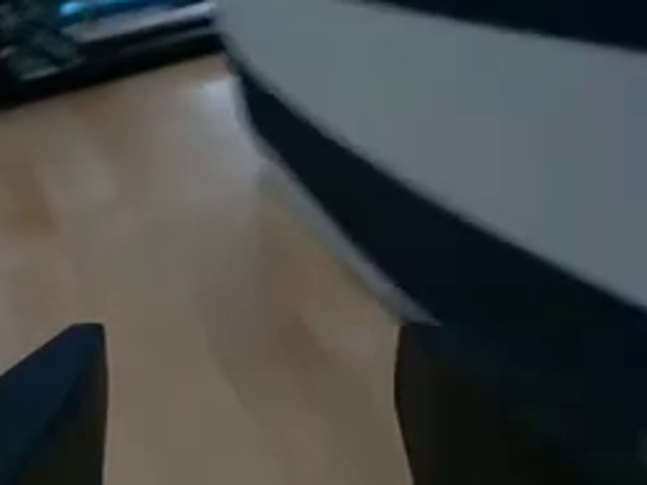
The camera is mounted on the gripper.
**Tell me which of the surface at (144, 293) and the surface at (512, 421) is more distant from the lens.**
surface at (144, 293)

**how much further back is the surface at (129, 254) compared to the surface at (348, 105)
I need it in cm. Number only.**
14.7

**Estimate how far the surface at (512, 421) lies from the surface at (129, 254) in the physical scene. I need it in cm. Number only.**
38.9

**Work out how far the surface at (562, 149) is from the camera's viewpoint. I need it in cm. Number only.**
21.0

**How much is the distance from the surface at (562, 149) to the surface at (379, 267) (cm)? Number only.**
16.0

